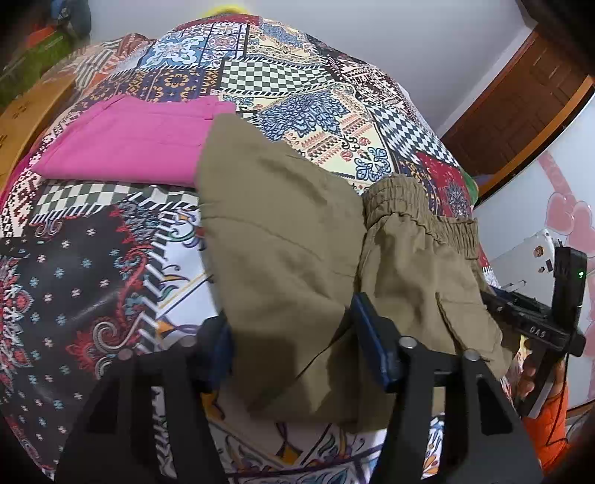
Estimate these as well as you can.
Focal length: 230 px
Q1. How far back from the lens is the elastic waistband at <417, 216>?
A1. 167 mm.

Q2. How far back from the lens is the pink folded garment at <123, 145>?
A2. 163 mm.

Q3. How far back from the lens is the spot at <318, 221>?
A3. 146 mm.

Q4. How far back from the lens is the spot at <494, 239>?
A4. 982 mm.

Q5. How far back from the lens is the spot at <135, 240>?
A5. 132 mm.

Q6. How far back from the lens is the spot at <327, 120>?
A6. 238 mm.

